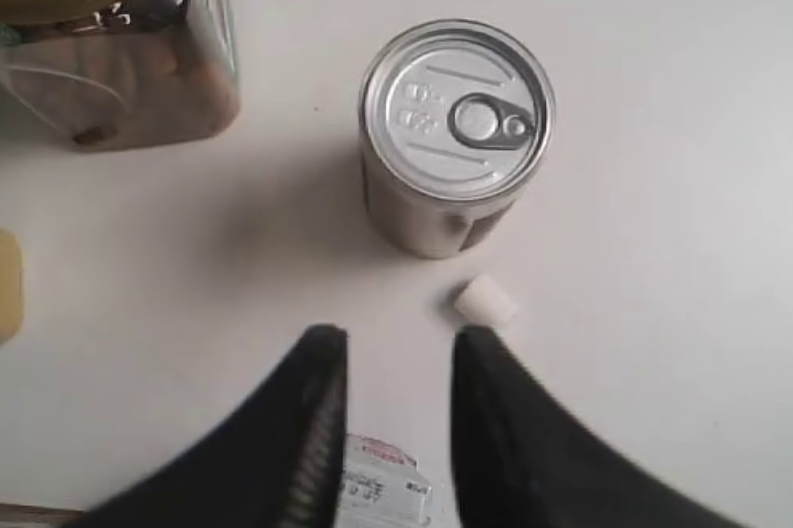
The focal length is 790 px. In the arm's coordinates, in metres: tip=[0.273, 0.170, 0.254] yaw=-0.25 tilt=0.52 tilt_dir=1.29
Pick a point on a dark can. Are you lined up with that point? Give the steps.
Dark can: pixel (455, 132)
Going straight down, the gripper lands at: (372, 361)
Error right in the image ≈ 0.027 m
Error up in the image ≈ 0.087 m
Image right, in the arm's axes = (cos(yaw), sin(yaw)) = (cos(-0.25), sin(-0.25)) = (0.969, -0.247)
Image up, in the arm's axes = (-sin(yaw), cos(yaw)) = (0.247, 0.969)
Move = error right × image right + error up × image up = 0.027 × (0.969, -0.247) + 0.087 × (0.247, 0.969) = (0.048, 0.078) m
Target = tip + move = (0.273, 0.170) + (0.048, 0.078) = (0.321, 0.248) m
Distance to move = √(0.048² + 0.078²) = 0.092 m
Lined up (within 0.02 m)? 0.092 ≥ 0.02, so no
